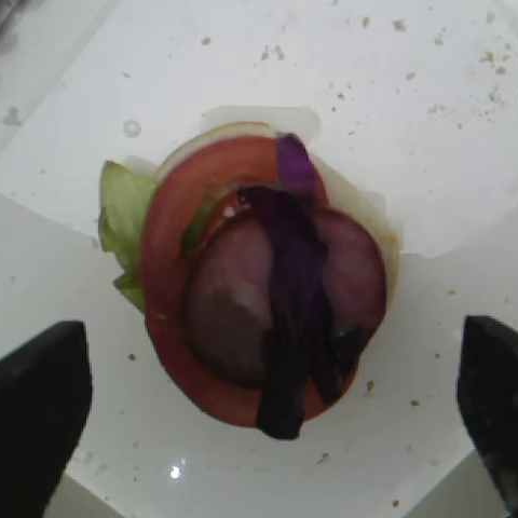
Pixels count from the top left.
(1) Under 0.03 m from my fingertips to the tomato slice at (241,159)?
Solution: Nope
